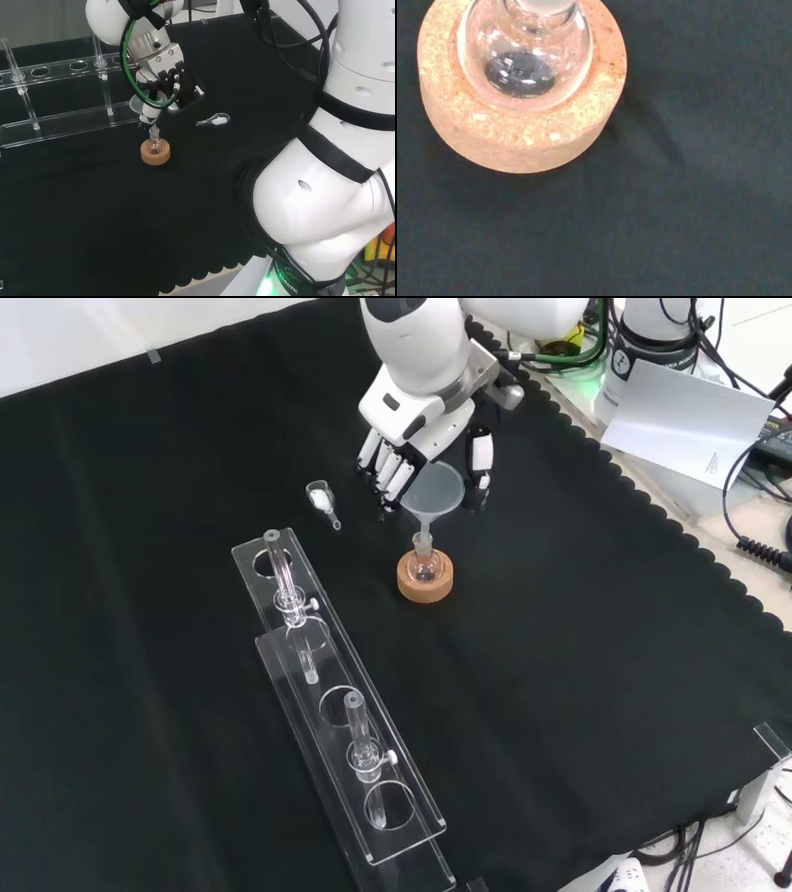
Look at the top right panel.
From this vantage point, how far off is the spot at (404, 209)?
Answer: about 0.251 meters
For this image, is the spot at (466, 70) less than 0.3 meters away from the camera?
Answer: yes
What distance separates the spot at (421, 60) from the camera?
Answer: about 0.245 meters
Depth of the flask @ (527, 43) from the viewer?
Answer: about 0.231 meters
The flask @ (527, 43) is how far from the spot at (660, 28)?
Answer: about 0.091 meters
Estimate the camera's range to the spot at (660, 28).
Answer: about 0.304 meters
Which has the lower depth value, the spot at (504, 181) or the spot at (627, 16)?
Answer: the spot at (504, 181)
What distance separates the spot at (733, 46) from the camera?
Answer: about 0.308 meters
